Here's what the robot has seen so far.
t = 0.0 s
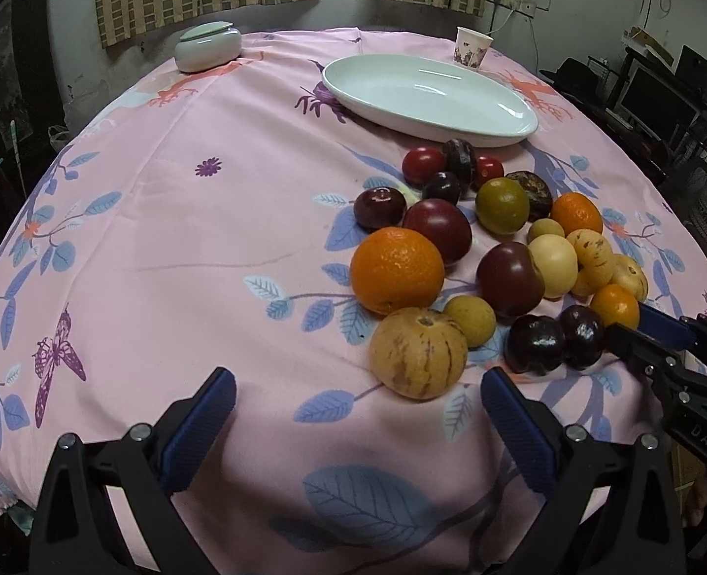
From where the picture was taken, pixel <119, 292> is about 0.151 meters away.
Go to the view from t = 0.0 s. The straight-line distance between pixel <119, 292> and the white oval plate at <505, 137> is 0.324 meters.
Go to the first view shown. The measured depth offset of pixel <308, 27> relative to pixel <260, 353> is 0.702 meters.
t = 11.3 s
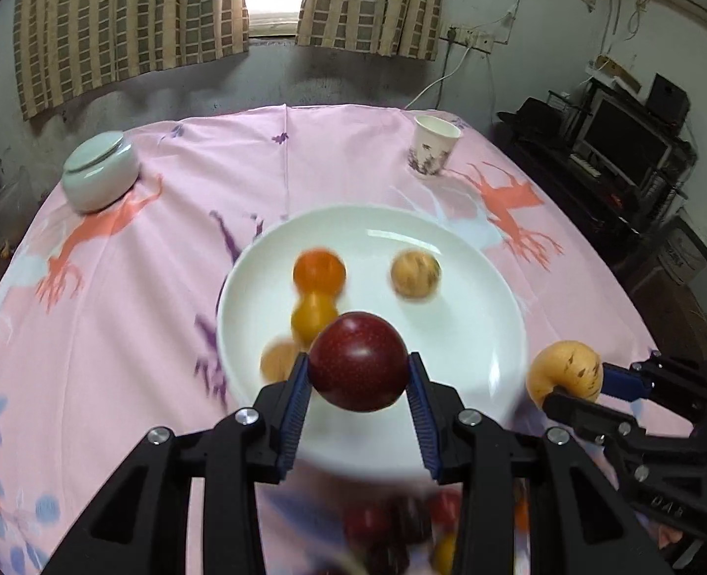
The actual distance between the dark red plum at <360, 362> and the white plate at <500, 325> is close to 0.202 meters.
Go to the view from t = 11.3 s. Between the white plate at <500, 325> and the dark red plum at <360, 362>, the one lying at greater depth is the white plate.
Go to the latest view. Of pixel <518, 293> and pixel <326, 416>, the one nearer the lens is pixel <326, 416>.
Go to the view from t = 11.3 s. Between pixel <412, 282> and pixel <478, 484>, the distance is 0.211 meters.
